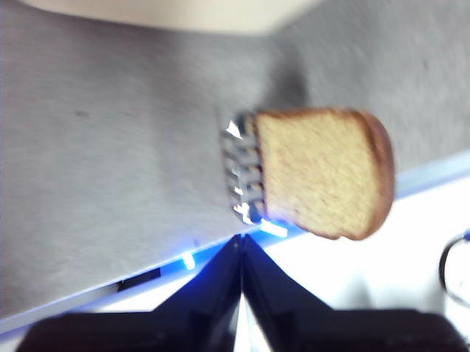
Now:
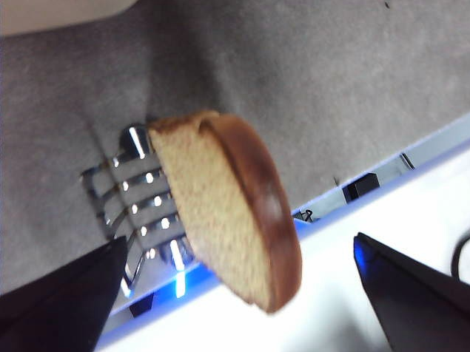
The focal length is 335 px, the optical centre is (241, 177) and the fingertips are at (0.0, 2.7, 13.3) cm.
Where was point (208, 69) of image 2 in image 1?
[304, 83]
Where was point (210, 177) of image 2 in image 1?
[336, 147]
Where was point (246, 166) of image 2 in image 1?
[381, 139]
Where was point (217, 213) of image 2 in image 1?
[330, 173]
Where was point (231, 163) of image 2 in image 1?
[369, 136]
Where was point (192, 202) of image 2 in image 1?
[294, 169]
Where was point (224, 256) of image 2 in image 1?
[320, 205]
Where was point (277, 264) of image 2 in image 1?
[383, 201]
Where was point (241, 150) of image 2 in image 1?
[378, 129]
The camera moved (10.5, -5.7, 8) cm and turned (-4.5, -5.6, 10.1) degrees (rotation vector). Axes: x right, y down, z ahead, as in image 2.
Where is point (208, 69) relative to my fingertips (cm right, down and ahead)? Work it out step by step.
Match in image 1: (304, 83)
Lens distortion: small
Corrected for the turn = (304, 83) rotated by (4.5, 5.6, -10.1) degrees = (320, 38)
Shift in x = 320 - 208 = 112 px
Pixels from centre = 320 - 241 = 79 px
Depth = (focal length × move right - pixels from centre × move ahead) / shift = (335 × 10.5 - 79 × 8) / 112 = (3517.5 - 632) / 112 = 2885.5 / 112 = 25.8 cm
Right of the camera = (x - centre x) × depth / focal length = (208 - 241) × 25.8 / 335 = -2.5 cm
Down from the camera = (y - centre y) × depth / focal length = (69 - 177) × 25.8 / 335 = -8.3 cm
Offset = (right, down, depth) - fingertips = (-2.5, -8.3, 25.8) - (0.0, 2.7, 13.3) = (-2.5, -11.0, 12.5) cm
Would the fingertips close on that exact spot? no
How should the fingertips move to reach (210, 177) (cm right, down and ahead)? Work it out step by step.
Match in image 1: (336, 147)
Lens distortion: small
Corrected for the turn = (336, 147) rotated by (4.5, 5.6, -10.1) degrees = (364, 99)
Shift in x = 364 - 210 = 154 px
Pixels from centre = 364 - 241 = 123 px
Depth = (focal length × move right - pixels from centre × move ahead) / shift = (335 × 10.5 - 123 × 8) / 154 = (3517.5 - 984) / 154 = 2533.5 / 154 = 16.5 cm
Right of the camera = (x - centre x) × depth / focal length = (210 - 241) × 16.5 / 335 = -1.5 cm
Down from the camera = (y - centre y) × depth / focal length = (177 - 177) × 16.5 / 335 = 0.0 cm
Offset = (right, down, depth) - fingertips = (-1.5, 0.0, 16.5) - (0.0, 2.7, 13.3) = (-1.5, -2.7, 3.2) cm
Would the fingertips close on that exact spot? no
